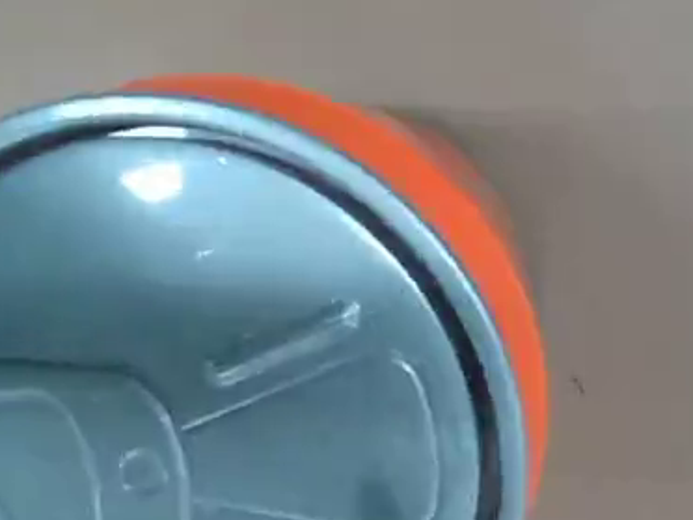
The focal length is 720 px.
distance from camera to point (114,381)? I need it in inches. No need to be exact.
About 6 inches
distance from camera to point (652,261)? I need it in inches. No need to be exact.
About 13 inches
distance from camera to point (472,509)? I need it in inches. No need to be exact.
About 6 inches
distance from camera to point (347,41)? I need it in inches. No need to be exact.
About 14 inches
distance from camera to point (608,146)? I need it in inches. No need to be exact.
About 13 inches
